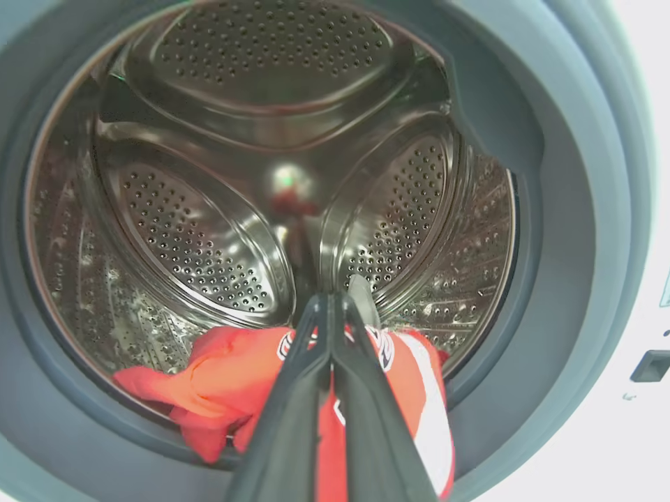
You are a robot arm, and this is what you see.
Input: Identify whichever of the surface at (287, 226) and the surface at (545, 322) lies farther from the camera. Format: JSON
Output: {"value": "surface at (287, 226)"}
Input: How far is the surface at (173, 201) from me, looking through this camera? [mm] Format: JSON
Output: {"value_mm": 446}
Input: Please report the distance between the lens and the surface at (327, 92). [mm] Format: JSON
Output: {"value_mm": 408}
